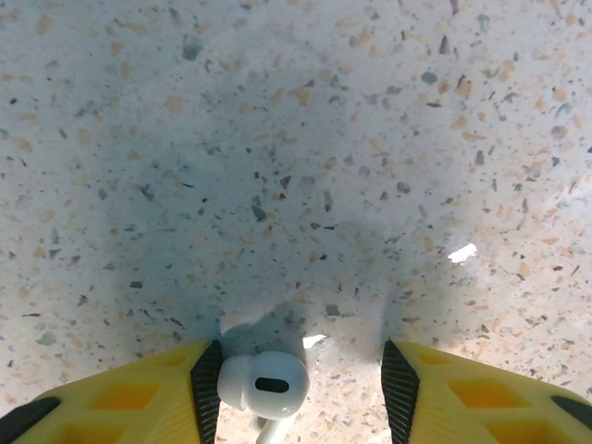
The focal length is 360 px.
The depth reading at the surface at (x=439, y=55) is 3 inches.
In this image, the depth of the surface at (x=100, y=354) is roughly 4 inches.
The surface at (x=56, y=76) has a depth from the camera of 3 inches.
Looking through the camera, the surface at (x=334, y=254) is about 3 inches away.
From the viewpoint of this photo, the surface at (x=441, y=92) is 3 inches away.
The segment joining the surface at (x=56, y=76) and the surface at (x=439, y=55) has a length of 3 inches.
